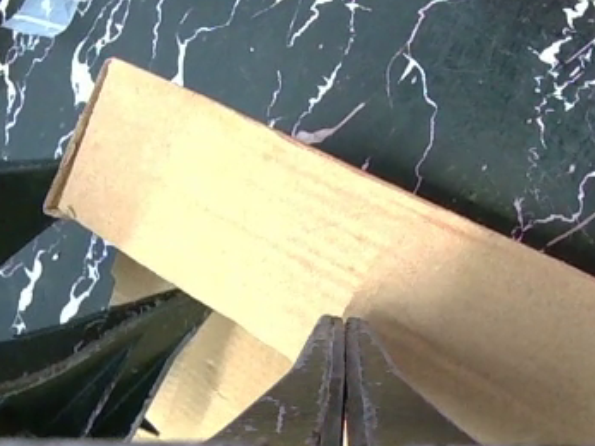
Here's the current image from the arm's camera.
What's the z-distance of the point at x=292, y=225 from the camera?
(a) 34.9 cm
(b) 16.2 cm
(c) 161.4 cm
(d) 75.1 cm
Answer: b
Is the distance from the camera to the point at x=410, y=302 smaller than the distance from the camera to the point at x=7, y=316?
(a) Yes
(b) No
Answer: a
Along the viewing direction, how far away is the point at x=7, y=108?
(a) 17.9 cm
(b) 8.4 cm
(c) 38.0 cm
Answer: c
